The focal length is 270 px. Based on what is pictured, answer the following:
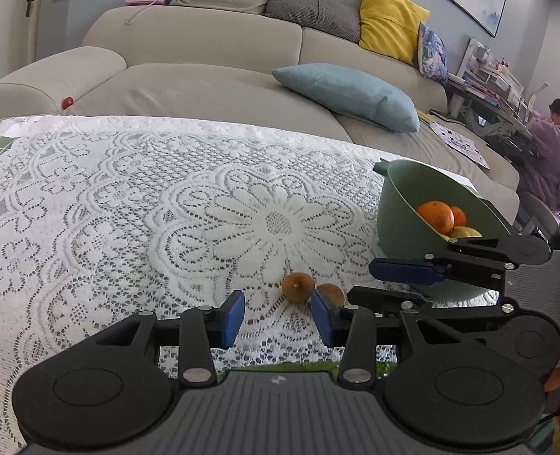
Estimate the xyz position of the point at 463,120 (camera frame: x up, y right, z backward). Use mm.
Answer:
(703, 1194, -1377)

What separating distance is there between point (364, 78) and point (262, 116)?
0.401 m

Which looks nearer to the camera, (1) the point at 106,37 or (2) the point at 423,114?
(1) the point at 106,37

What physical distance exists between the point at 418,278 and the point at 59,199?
351 millimetres

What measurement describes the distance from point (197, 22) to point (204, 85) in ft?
1.920

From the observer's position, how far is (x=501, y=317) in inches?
4.05

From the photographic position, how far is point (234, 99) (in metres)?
0.580

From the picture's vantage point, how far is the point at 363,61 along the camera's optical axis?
111.5 centimetres

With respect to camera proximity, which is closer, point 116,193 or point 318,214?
point 116,193

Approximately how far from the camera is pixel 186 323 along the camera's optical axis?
0.287 feet

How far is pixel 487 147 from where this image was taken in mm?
1020

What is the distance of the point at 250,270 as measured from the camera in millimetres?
230

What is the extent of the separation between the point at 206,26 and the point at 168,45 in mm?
180

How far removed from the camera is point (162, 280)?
0.195m

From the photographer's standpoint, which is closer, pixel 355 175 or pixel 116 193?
pixel 116 193

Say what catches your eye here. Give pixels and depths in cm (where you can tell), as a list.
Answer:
- beige sofa (203, 78): 66.1 cm
- small red ball (68, 102): 46.2 cm
- bowl (404, 206): 22.4 cm
- blue cushion (345, 93): 68.3 cm
- lace tablecloth (166, 206)

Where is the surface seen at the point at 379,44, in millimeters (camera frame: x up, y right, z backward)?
(929, 503, -1085)

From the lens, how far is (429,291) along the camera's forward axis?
23.4 cm
